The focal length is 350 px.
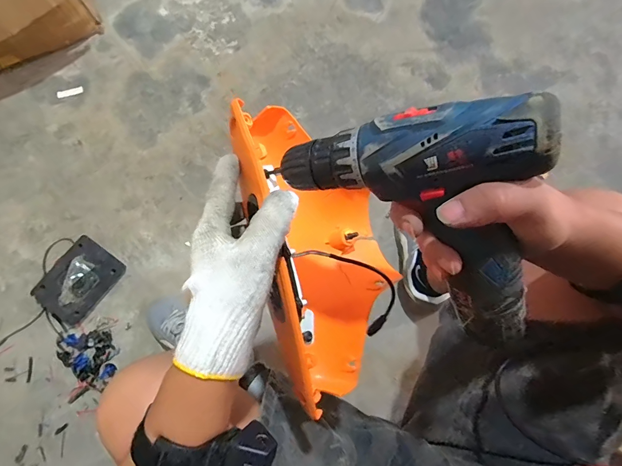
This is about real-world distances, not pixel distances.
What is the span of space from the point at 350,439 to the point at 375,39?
1009 millimetres

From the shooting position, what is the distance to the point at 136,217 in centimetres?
86.9

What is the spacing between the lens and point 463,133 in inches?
8.22

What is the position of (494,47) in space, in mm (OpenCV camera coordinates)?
(528, -538, 1034)

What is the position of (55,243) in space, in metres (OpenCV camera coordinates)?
(-0.627, 0.027, 0.838)

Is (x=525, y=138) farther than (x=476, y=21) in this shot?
No

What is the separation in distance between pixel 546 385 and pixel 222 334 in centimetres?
36.0

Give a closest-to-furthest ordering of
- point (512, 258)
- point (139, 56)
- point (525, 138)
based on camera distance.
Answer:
point (525, 138) < point (512, 258) < point (139, 56)

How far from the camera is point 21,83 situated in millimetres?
982

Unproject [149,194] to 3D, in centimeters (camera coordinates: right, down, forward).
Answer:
(-41.6, -9.8, 88.8)

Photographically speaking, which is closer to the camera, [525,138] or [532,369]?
[525,138]

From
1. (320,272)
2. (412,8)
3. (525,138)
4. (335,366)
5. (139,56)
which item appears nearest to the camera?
(525,138)

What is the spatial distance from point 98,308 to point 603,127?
137.3 centimetres

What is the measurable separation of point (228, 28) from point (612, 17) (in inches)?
43.63

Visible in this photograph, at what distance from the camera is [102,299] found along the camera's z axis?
808 mm

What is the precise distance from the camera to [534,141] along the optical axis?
0.640 feet

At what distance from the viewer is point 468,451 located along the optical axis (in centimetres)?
42.6

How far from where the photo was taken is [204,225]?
0.287 metres

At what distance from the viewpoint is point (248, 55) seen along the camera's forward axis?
1009mm

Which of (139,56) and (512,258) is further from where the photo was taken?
(139,56)

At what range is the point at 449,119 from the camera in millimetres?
212

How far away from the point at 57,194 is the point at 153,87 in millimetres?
375
